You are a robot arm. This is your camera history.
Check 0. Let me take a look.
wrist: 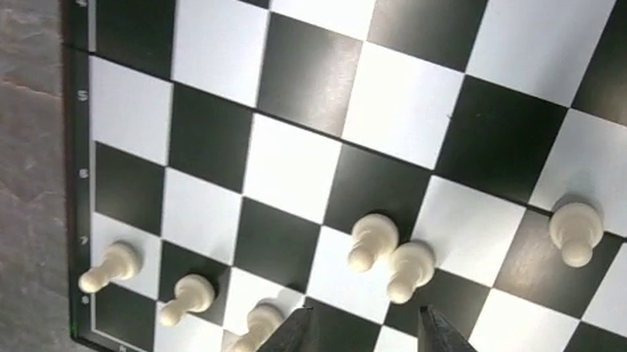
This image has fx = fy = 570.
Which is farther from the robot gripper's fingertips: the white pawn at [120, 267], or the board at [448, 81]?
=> white pawn
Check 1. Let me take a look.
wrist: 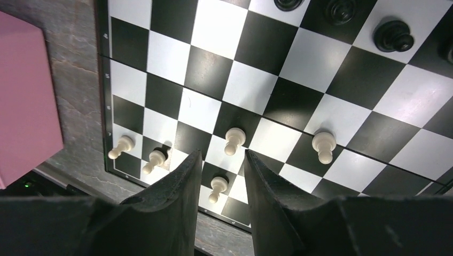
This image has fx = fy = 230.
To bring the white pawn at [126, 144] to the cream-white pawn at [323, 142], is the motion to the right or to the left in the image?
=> right
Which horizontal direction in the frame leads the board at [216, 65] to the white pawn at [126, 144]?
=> left
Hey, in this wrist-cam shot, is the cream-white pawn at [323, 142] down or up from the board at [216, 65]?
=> down
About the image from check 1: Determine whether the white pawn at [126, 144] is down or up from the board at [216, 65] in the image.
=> down
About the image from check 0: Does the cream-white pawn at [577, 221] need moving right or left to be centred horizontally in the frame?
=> left
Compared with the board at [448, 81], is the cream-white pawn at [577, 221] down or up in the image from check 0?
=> down
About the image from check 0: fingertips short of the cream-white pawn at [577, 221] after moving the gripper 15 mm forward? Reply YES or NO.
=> YES
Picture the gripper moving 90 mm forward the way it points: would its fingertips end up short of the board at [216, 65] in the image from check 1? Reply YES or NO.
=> NO
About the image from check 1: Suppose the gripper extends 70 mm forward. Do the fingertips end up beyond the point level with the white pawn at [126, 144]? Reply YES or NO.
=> YES
